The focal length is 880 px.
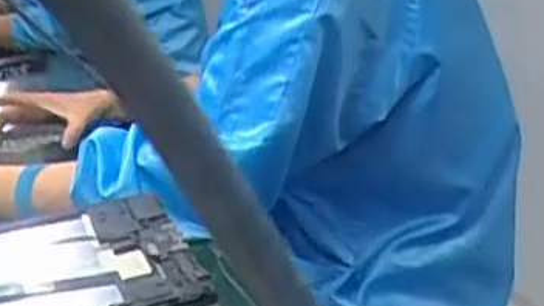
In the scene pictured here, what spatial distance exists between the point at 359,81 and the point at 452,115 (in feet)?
0.342

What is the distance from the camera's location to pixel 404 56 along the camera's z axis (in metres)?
0.746

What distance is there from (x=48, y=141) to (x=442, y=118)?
494 millimetres

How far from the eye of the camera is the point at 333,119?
757 mm

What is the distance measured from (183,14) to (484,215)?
3.243ft

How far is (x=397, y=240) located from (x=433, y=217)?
40 millimetres

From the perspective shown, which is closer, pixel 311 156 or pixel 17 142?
pixel 311 156

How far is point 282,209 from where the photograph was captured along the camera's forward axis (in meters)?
0.844

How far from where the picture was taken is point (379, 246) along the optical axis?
0.850m

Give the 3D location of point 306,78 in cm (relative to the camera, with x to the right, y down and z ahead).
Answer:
(2.8, -6.0, 71.0)

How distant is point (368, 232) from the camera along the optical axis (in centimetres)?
84.3

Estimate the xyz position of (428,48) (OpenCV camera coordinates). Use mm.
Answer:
(130, -86, 738)

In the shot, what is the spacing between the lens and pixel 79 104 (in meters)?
1.045

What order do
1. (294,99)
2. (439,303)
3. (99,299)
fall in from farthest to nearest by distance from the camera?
(439,303) → (294,99) → (99,299)

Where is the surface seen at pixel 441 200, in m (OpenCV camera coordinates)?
(0.157, 0.044, 0.834)

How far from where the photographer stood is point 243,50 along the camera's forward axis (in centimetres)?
71.0

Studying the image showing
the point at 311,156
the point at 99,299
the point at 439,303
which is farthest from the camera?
the point at 439,303

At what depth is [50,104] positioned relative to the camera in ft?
3.395

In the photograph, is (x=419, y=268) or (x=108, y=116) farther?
(x=108, y=116)

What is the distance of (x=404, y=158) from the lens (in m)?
0.796

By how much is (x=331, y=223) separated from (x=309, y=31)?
8.86 inches

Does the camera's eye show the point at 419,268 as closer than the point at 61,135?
Yes

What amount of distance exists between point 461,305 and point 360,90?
276 mm
